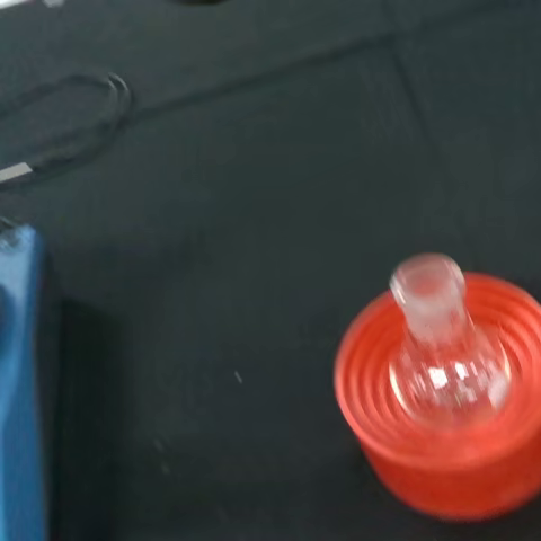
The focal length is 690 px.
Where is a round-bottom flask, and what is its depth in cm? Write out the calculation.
Position in the image: (444, 351)
Edges: (411, 258), (466, 421)
Apparent size = √((466 - 411)² + (421 - 258)²) = 172 px
Physical size ≈ 6.9 cm
Distance = focal length × physical size / apparent size = 690 × 6.9 / 172 = 27.7 cm
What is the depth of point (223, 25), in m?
0.636
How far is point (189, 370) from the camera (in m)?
0.378
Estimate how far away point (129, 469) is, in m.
0.345
